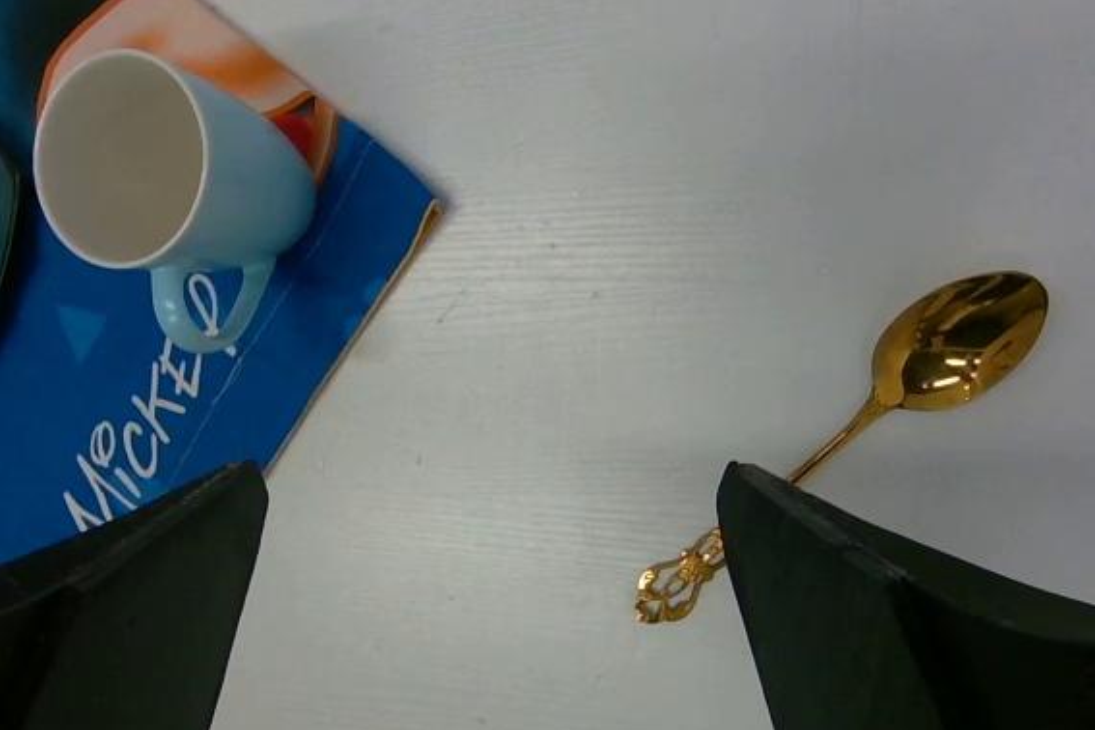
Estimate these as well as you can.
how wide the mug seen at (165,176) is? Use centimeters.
11.4 centimeters
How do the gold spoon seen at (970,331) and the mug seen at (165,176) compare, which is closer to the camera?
The gold spoon
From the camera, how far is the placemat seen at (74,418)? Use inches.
16.7 inches
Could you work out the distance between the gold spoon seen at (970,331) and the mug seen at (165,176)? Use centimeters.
32.9 centimeters
